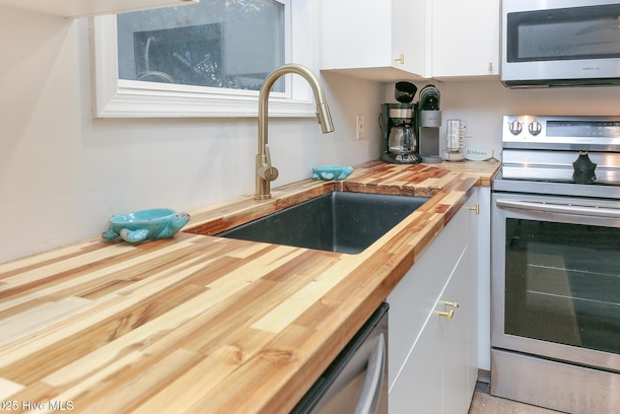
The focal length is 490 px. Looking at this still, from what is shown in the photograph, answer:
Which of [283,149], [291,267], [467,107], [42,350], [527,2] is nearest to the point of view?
[42,350]

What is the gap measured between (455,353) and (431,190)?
53 centimetres

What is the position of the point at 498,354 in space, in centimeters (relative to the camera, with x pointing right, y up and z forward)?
(78, -61, 204)

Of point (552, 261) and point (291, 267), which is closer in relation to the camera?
point (291, 267)

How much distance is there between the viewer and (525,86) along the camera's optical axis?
238cm

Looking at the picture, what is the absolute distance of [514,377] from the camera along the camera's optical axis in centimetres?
203

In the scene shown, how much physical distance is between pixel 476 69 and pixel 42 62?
190 cm

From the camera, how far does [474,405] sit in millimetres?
2021

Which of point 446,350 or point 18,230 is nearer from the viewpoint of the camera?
point 18,230

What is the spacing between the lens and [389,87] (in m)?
2.76

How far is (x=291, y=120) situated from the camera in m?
1.76

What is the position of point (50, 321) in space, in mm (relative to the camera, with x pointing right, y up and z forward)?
(-323, -142, 609)

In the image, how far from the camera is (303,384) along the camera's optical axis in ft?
1.64

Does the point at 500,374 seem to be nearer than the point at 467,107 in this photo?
Yes

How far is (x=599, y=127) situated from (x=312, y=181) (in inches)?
54.5

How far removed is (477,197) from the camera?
1943 mm

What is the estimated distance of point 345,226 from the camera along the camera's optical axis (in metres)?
1.77

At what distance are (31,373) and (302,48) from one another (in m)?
1.62

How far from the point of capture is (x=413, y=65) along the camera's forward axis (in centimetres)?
211

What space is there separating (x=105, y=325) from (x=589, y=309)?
1.87 metres

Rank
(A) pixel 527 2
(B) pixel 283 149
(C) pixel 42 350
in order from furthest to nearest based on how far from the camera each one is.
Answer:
(A) pixel 527 2, (B) pixel 283 149, (C) pixel 42 350

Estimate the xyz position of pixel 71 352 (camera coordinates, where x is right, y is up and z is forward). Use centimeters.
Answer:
(-26, -16, 52)

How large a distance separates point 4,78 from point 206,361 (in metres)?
0.63
